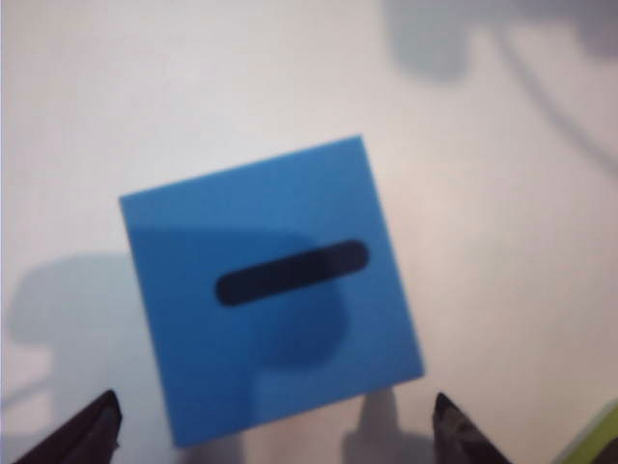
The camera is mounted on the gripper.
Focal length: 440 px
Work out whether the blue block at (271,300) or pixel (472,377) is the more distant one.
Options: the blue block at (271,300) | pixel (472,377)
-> pixel (472,377)
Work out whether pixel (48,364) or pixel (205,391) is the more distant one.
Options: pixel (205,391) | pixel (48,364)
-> pixel (48,364)
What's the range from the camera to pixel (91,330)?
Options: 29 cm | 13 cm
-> 13 cm
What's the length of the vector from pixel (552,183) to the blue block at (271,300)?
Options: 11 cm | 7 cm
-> 11 cm
